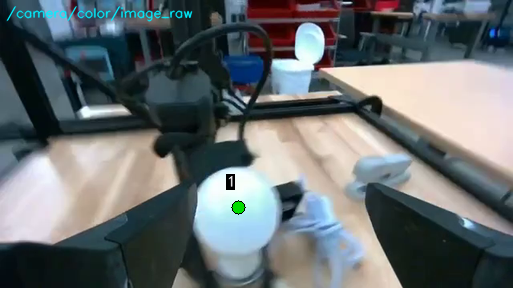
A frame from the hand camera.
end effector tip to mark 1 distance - 53 millimeters
